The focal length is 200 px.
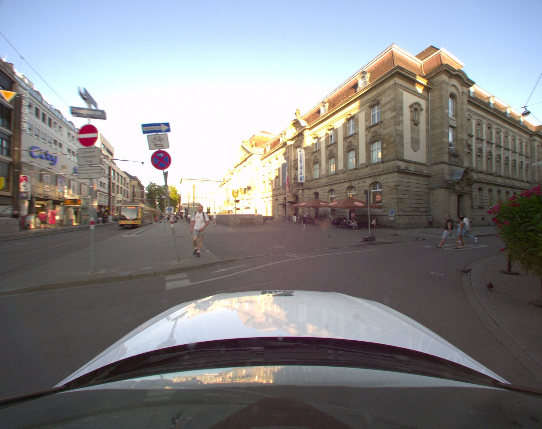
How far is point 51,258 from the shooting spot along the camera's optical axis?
7478 mm

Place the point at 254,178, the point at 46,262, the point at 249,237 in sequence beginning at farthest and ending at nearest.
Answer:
the point at 254,178, the point at 249,237, the point at 46,262

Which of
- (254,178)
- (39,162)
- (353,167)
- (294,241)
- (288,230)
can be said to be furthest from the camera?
(254,178)

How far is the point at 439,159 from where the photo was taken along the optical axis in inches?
943

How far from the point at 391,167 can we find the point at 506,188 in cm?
2715

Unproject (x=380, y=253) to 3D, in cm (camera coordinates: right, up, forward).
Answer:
(430, -161, 821)

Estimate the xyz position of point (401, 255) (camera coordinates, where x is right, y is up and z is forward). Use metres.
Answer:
(4.88, -1.61, 7.84)

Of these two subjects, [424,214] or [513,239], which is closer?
[513,239]

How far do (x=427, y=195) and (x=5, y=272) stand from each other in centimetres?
3220

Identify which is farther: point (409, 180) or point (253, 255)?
point (409, 180)

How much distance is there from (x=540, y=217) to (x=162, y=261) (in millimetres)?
8067

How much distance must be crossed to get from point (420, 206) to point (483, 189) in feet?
48.3

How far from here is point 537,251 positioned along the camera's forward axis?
9.02 ft

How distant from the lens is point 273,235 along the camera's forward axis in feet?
46.9

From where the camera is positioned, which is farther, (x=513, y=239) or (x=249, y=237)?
(x=249, y=237)

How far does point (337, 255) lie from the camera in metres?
7.77

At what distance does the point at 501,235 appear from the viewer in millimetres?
3198

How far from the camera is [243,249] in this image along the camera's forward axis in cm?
897

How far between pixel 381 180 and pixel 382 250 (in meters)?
17.4

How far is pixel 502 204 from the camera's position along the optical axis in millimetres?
3209

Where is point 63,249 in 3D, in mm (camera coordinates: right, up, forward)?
(-10022, -1702, 9615)

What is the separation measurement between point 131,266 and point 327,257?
6.19 meters

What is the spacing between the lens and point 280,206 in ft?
151
